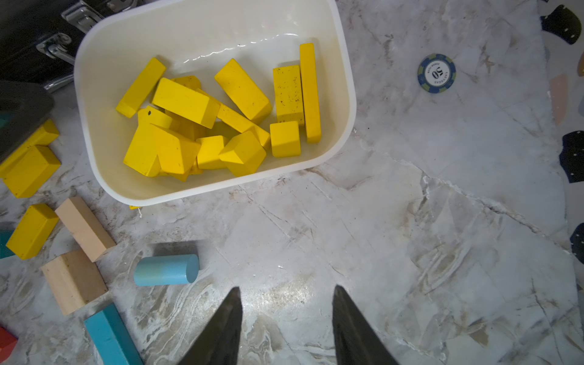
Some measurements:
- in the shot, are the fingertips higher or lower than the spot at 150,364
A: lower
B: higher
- B
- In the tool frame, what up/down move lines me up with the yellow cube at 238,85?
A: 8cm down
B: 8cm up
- B
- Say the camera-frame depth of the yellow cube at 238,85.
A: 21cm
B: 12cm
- A
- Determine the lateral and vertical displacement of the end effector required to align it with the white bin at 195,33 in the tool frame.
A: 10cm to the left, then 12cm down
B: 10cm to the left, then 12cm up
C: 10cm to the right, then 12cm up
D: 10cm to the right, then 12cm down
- B
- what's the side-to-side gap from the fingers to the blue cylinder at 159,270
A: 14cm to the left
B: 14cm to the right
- A
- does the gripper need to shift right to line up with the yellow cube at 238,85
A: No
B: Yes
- A
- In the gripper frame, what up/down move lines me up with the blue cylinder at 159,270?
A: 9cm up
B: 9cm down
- B
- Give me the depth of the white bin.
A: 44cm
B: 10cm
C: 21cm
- C
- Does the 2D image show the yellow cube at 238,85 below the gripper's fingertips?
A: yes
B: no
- B
